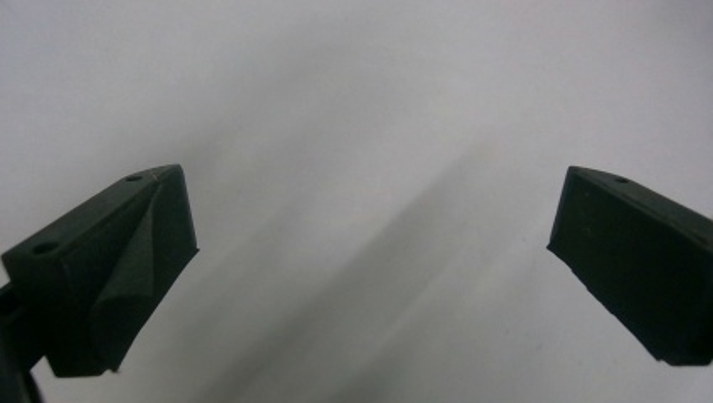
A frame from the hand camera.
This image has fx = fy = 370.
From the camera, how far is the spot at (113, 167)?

Approximately 12.1 centimetres.

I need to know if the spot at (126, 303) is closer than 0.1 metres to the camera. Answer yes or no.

Yes.

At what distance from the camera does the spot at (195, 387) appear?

Approximately 11.3 centimetres.

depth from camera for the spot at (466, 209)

Approximately 13.6 centimetres.

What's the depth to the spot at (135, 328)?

Approximately 6.8 centimetres.

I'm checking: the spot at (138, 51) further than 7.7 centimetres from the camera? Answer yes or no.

Yes.

